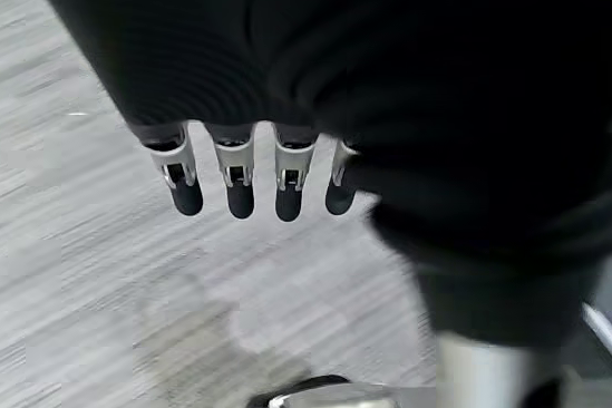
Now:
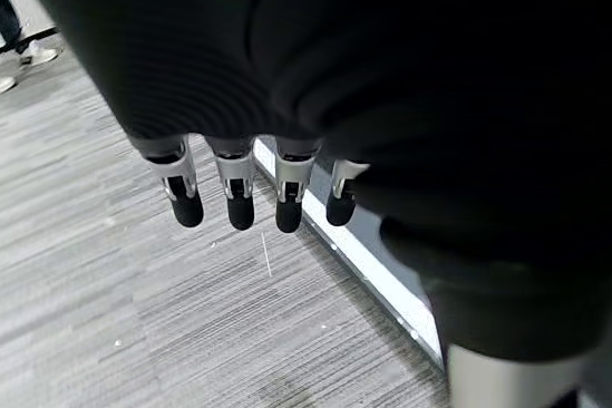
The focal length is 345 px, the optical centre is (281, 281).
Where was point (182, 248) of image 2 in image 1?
hidden
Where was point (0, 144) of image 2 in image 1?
out of view
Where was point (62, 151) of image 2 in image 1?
out of view
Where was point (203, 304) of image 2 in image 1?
hidden
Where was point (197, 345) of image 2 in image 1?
hidden
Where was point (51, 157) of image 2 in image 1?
out of view
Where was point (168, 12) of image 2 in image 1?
on the gripper
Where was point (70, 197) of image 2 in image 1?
out of view
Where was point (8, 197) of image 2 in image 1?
out of view
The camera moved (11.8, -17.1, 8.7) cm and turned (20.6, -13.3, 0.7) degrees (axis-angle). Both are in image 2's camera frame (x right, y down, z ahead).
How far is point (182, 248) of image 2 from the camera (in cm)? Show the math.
Match in image 1: hidden, so can't triangulate
Depth ≈ 93.3 cm
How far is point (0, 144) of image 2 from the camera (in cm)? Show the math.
Match in image 1: out of view, so can't triangulate
Depth ≈ 151.5 cm
